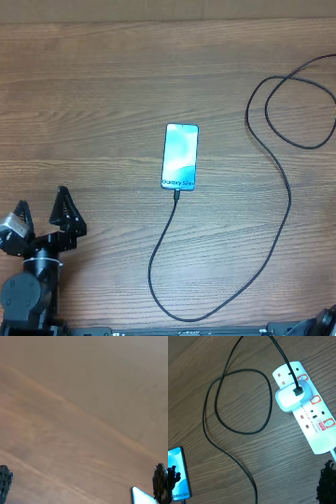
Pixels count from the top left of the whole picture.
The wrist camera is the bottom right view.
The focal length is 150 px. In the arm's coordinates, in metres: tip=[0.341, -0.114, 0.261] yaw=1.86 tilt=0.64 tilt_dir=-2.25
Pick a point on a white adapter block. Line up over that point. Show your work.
White adapter block: at (287, 401)
Where the gripper would land: (295, 443)
Gap right in the picture ≈ -0.008 m
Gap up in the picture ≈ 0.088 m
Picture right, in the arm's axes = (cos(yaw), sin(yaw)) = (cos(1.86), sin(1.86)) = (-0.285, 0.958)
Picture up, in the arm's axes = (-sin(yaw), cos(yaw)) = (-0.958, -0.285)
Move = gap right · picture right + gap up · picture up = -0.008 · (-0.285, 0.958) + 0.088 · (-0.958, -0.285) = (-0.082, -0.033) m
Goal = tip + move = (0.341, -0.114) + (-0.082, -0.033) = (0.259, -0.147) m
Distance to move = √((-0.082)² + (-0.033)²) = 0.088 m
Already lined up (within 0.02 m)? 0.088 ≥ 0.02, so no
